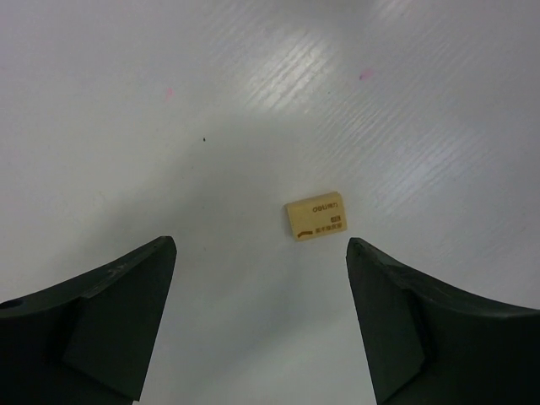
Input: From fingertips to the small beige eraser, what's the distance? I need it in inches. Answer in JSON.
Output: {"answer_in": 2.1}
